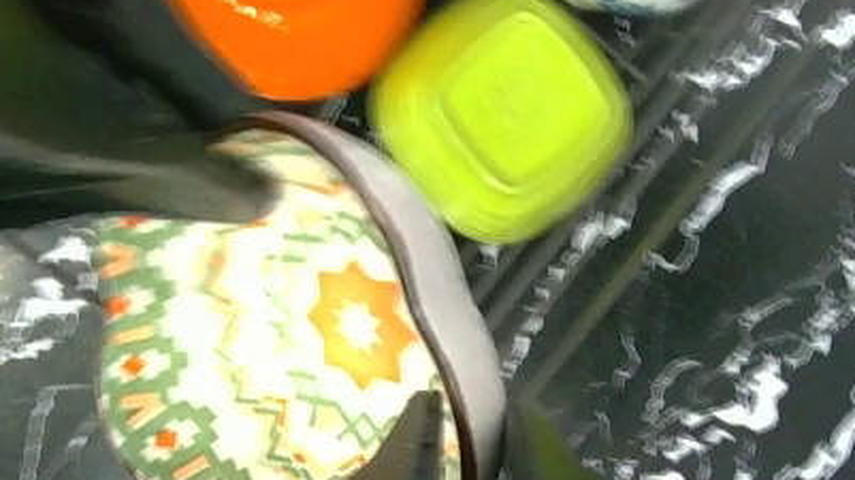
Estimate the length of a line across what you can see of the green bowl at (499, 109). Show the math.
Actual size ≈ 9.9 cm
Opposite edges: (429, 22), (579, 203)
Apparent size = √((579 − 429)² + (203 − 22)²) = 235 px
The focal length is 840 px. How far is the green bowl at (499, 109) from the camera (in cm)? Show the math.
Distance = focal length × actual size ÷ apparent size = 840 × 9.9 ÷ 235 = 35.4 cm
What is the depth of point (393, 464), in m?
0.108
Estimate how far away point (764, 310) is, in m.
0.433
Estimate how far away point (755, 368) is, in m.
0.437
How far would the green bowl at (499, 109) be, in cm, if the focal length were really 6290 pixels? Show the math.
Distance = focal length × actual size ÷ apparent size = 6290 × 9.9 ÷ 235 = 265.0 cm
